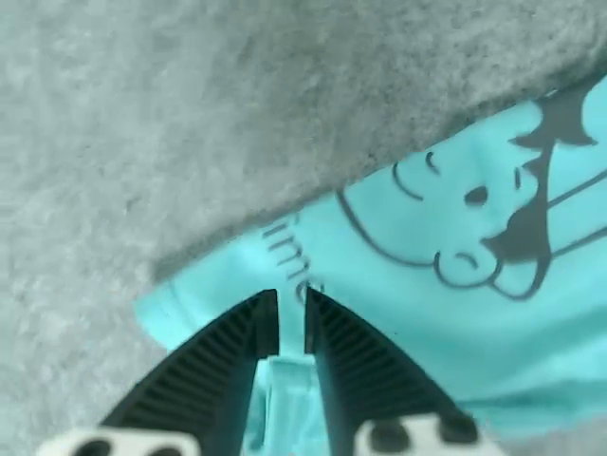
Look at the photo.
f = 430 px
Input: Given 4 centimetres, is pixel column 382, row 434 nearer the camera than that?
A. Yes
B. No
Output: B. No
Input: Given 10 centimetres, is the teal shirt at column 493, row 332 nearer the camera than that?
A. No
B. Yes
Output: A. No
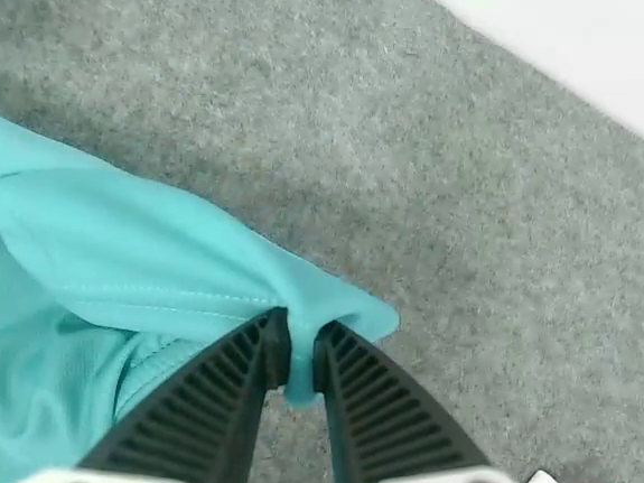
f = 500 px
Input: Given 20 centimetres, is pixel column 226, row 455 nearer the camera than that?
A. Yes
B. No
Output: A. Yes
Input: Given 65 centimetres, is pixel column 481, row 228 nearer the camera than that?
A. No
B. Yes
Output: B. Yes
